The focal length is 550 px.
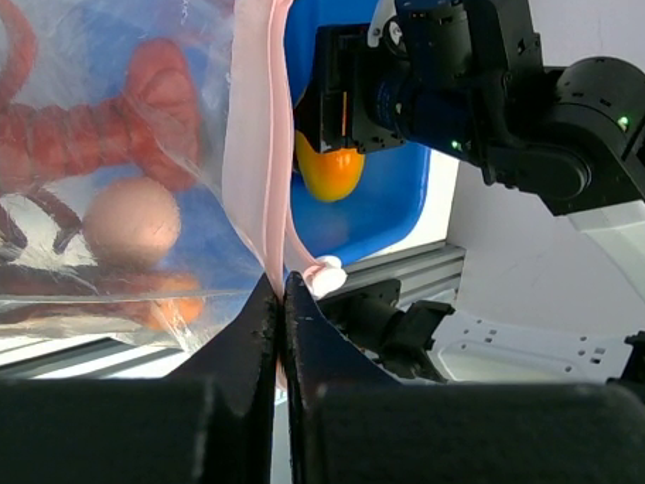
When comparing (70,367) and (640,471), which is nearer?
(640,471)

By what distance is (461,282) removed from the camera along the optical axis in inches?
38.39

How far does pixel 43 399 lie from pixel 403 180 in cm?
51.8

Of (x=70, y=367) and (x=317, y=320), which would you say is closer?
(x=317, y=320)

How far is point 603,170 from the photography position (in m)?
0.294

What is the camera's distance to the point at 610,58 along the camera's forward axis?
31.6 cm

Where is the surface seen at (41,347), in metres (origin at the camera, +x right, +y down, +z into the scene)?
(-0.217, 0.081, 0.416)

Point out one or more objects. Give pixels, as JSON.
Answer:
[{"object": "pale egg", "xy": [130, 222]}, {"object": "pink zipper", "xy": [279, 154]}, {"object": "white slider", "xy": [324, 278]}, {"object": "red lobster", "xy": [41, 132]}]

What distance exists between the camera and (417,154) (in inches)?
20.60

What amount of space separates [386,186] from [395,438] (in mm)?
521

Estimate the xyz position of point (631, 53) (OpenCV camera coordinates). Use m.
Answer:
(0.421, -0.259, 0.765)

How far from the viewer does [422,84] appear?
1.172 ft

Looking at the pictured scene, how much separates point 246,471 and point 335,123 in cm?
40.5

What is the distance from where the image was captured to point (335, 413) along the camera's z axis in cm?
3.6

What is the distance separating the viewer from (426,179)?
1.749ft

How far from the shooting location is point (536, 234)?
882 millimetres

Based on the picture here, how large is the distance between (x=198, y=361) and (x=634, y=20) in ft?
2.831

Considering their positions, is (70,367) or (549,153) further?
(70,367)
